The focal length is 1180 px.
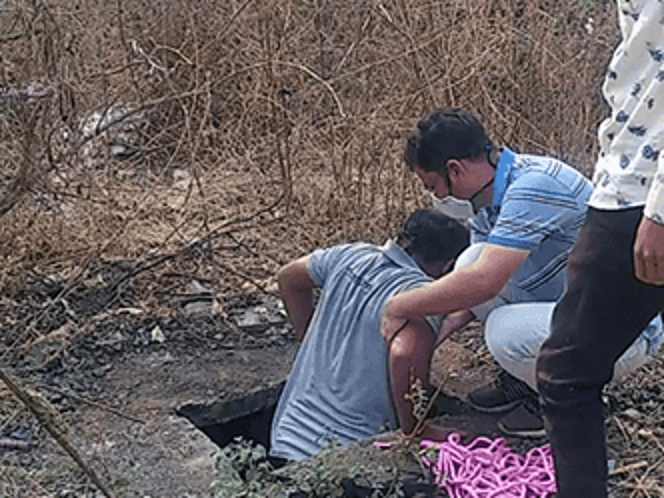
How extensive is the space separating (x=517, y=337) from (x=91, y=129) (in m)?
2.51

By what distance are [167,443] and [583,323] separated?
172 centimetres

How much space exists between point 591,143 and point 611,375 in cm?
273

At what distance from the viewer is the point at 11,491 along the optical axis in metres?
3.08

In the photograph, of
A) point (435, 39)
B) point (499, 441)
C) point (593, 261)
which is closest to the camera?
point (593, 261)

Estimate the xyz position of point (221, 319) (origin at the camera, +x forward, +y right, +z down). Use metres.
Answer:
(4.33, -0.40, 0.25)

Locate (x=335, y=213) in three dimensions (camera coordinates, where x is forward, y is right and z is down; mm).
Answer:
(4655, 13, -141)

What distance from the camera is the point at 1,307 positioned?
4.14 m

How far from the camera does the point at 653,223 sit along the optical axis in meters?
1.99

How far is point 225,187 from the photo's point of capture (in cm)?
511

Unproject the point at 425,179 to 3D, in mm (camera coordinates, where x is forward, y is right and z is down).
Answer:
(3237, 255, -192)

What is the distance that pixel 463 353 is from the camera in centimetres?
411

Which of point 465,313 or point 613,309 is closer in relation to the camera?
point 613,309

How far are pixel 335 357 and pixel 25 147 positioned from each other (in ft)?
4.29

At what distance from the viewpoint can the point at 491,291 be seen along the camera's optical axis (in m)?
2.94

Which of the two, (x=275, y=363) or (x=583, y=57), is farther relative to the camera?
(x=583, y=57)

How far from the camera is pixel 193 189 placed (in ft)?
16.7

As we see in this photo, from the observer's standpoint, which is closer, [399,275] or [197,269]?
[399,275]

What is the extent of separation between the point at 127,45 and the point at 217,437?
224cm

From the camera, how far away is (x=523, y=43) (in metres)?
4.99

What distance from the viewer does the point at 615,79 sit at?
2154 mm

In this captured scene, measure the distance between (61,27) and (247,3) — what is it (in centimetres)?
75

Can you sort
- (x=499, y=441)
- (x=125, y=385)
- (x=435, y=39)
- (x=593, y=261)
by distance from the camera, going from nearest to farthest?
(x=593, y=261)
(x=499, y=441)
(x=125, y=385)
(x=435, y=39)
